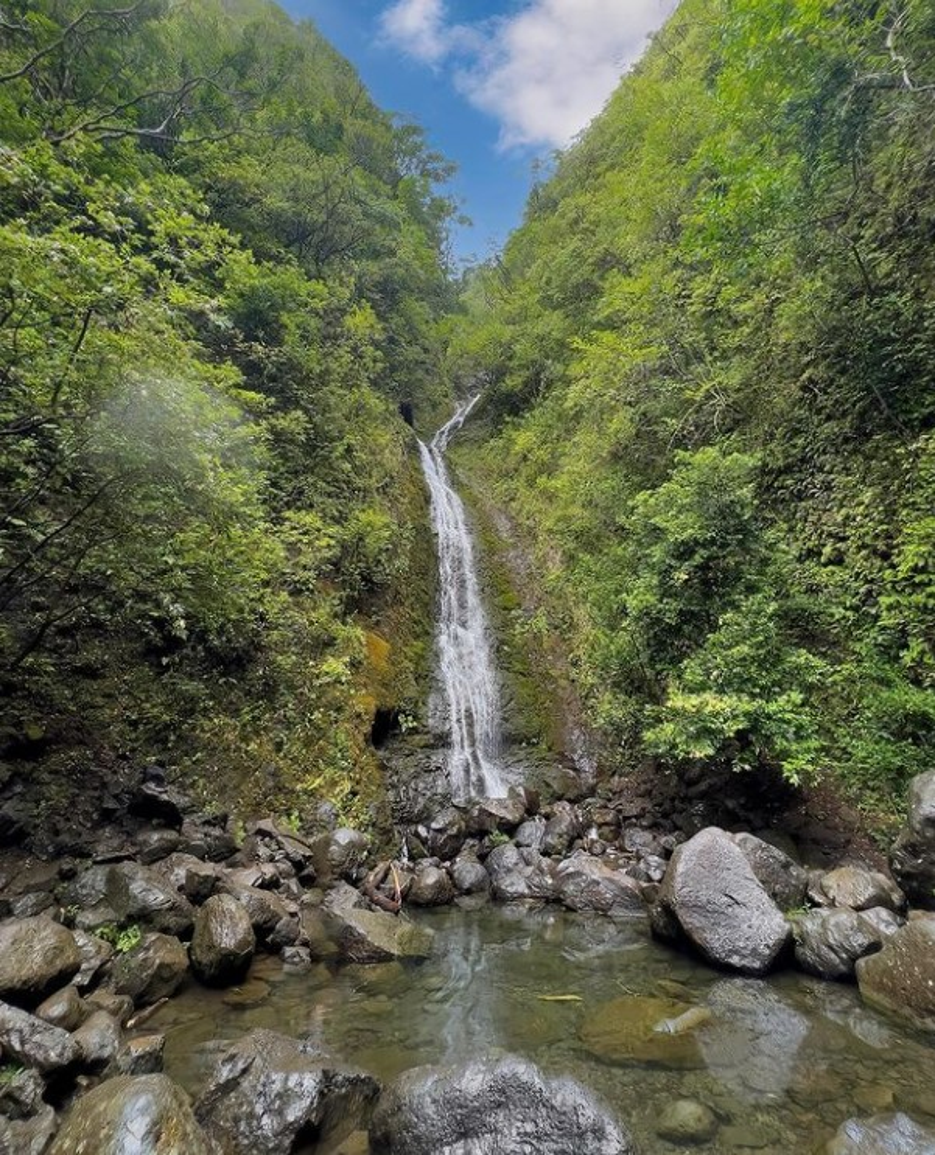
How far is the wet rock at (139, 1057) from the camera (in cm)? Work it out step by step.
Endpoints: (115, 1056), (164, 1056)
Real span ≈ 35.7 cm
Apparent span = 164 - 115 = 49 px
Focal length ≈ 580 px
Depth = focal length * real span / apparent span = 580 * 35.7 / 49 = 422.6 cm
